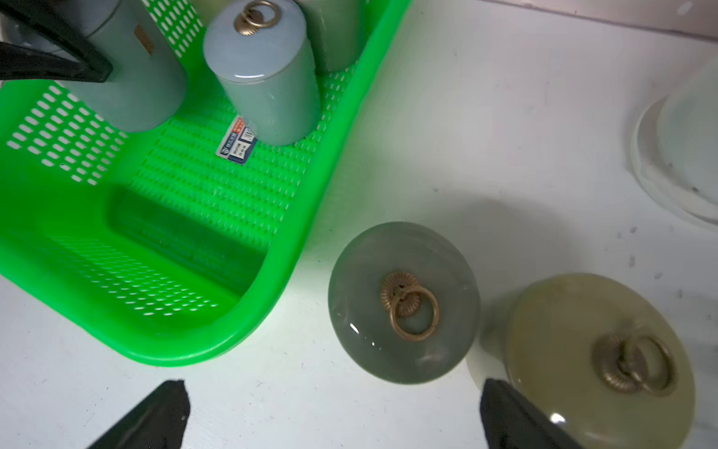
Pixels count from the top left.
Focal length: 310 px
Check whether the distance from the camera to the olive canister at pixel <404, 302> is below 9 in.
yes
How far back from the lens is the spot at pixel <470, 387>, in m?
0.232 m
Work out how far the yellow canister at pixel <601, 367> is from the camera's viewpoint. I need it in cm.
14.6 cm
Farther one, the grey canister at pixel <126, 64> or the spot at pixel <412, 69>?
the spot at pixel <412, 69>
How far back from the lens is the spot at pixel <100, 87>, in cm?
19.4 cm
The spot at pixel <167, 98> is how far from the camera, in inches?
9.2 in
